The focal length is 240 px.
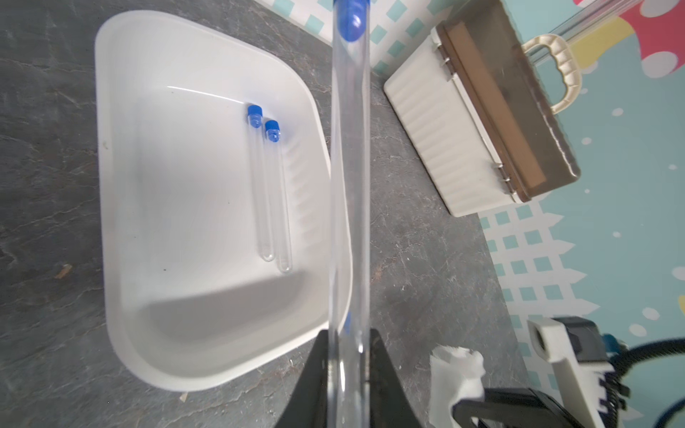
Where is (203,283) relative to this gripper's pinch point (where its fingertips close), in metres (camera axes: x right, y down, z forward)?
(-0.116, 0.007, 0.100)

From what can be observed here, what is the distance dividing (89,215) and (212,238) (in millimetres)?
78

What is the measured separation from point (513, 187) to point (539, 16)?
393mm

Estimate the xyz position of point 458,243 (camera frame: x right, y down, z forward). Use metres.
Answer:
(0.244, 0.072, 0.514)

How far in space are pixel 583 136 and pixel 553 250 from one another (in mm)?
243

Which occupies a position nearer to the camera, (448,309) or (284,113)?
(284,113)

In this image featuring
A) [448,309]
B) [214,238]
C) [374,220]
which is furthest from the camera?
[448,309]

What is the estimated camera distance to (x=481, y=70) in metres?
0.391

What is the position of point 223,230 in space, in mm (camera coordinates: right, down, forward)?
(-111, 19, 218)

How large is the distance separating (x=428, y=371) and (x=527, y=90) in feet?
1.382

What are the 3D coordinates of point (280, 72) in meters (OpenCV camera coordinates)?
(-0.065, -0.127, 0.240)

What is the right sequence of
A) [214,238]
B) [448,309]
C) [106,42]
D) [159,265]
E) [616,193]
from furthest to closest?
[616,193]
[448,309]
[214,238]
[159,265]
[106,42]

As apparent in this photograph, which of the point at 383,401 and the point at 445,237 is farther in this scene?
the point at 445,237

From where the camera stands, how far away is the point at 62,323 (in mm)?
145

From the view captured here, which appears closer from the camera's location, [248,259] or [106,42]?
[106,42]

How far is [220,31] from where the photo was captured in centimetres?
28.6

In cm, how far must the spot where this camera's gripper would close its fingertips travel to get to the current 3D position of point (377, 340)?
1.6

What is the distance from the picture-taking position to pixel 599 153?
0.500 m

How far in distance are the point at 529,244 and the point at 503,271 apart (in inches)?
3.56

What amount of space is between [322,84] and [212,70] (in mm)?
195

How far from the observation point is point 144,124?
0.637 ft

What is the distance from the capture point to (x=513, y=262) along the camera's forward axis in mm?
610

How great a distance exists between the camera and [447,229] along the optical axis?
50.1cm

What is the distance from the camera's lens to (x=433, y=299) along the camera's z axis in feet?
1.299

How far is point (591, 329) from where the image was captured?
213 mm

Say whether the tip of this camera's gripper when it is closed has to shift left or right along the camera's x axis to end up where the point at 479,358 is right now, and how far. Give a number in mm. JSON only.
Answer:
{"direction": "right", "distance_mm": 139}

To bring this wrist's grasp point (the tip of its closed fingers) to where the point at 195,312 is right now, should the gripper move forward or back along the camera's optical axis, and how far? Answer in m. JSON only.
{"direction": "forward", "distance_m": 0.090}
